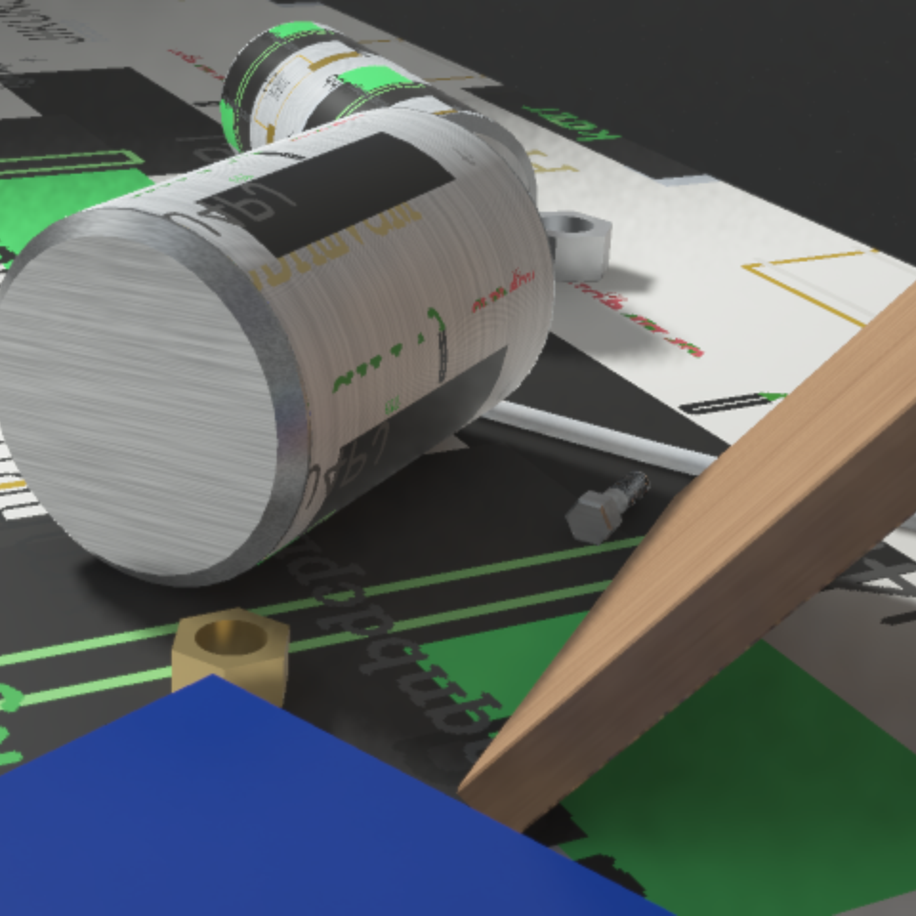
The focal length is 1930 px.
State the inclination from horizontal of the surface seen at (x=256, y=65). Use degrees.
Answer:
approx. 50 deg
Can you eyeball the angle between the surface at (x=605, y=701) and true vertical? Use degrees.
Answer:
approx. 0 deg
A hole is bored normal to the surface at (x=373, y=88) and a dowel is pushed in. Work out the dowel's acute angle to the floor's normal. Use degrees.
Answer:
approx. 19 deg
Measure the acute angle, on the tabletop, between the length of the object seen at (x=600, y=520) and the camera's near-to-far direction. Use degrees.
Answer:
approx. 28 deg
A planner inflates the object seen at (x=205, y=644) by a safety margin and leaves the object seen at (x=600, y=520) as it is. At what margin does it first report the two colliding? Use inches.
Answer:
approx. 3.2 in
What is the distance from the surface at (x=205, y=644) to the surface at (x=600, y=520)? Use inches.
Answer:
approx. 3.8 in
